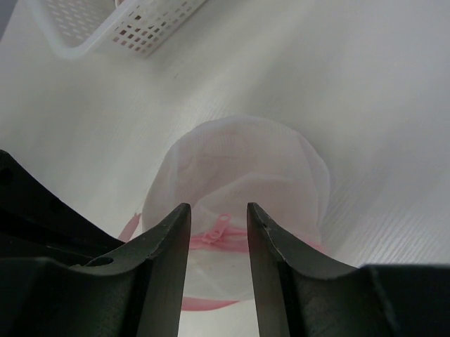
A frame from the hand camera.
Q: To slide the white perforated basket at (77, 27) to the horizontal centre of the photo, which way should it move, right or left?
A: right
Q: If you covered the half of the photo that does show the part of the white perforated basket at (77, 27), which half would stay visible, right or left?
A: right
